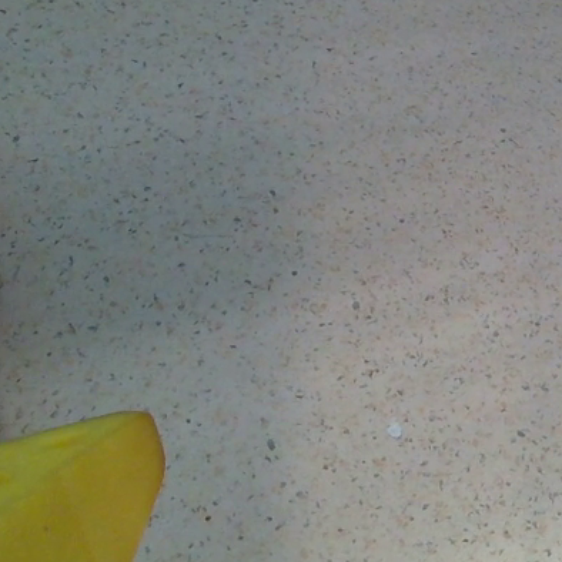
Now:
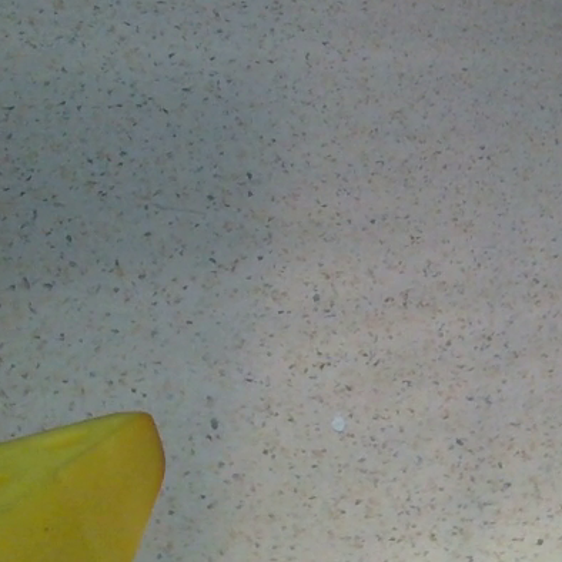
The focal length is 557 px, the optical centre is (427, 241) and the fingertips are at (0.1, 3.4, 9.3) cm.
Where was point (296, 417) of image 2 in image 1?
[351, 428]
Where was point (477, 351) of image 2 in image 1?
[526, 338]
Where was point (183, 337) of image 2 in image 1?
[229, 362]
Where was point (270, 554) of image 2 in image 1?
out of view
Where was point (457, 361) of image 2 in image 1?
[507, 351]
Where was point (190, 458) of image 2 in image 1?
[252, 482]
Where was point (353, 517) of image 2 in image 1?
[422, 522]
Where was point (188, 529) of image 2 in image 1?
[260, 553]
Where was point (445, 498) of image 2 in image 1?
[514, 493]
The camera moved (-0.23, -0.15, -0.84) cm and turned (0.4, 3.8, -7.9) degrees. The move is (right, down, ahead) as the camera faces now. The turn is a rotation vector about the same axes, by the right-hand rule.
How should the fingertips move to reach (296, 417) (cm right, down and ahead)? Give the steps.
Match in image 1: (351, 428)
Lens distortion: small
Without the rotation = (351, 428) rotated by (-0.4, -3.8, 7.9) degrees = (287, 420)
Disparity in x = 287 - 296 = -9 px, too small to triangulate
Depth ≈ 29.3 cm
Right of the camera = (x - centre x) * depth / focal length = (296 - 427) * 29.3 / 557 = -6.9 cm
Down from the camera = (y - centre y) * depth / focal length = (417 - 241) * 29.3 / 557 = 9.3 cm
From the fingertips = (right, down, depth) - fingertips = (-6.9, 9.3, 29.3) - (0.1, 3.4, 9.3) = (-7.0, 5.9, 20.0) cm
Would closing now pinch that exact spot? no
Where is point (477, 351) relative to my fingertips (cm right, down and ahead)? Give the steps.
Match in image 1: (526, 338)
Lens distortion: small
Without the rotation = (526, 338) rotated by (-0.4, -3.8, 7.9) degrees = (474, 351)
Disparity in x = 474 - 477 = -3 px, too small to triangulate
Depth ≈ 34.9 cm
Right of the camera = (x - centre x) * depth / focal length = (477 - 427) * 34.9 / 557 = 3.1 cm
Down from the camera = (y - centre y) * depth / focal length = (351 - 241) * 34.9 / 557 = 6.9 cm
From the fingertips = (right, down, depth) - fingertips = (3.1, 6.9, 34.9) - (0.1, 3.4, 9.3) = (3.0, 3.5, 25.6) cm
Would closing now pinch that exact spot? no
